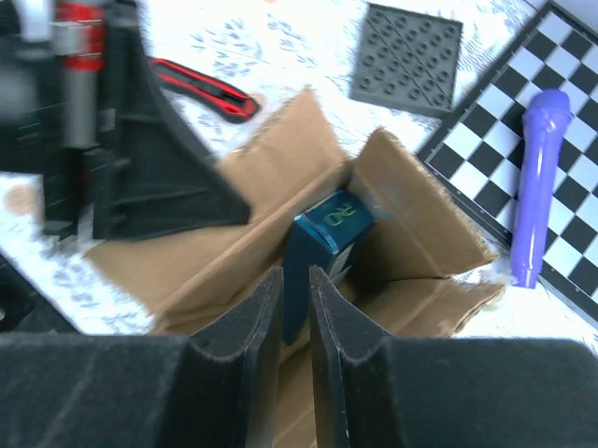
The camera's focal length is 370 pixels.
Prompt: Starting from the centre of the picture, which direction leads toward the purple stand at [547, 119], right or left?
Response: Right

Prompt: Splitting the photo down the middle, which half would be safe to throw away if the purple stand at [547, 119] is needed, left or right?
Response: Left

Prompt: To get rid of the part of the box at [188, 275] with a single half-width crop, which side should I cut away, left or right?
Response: Left

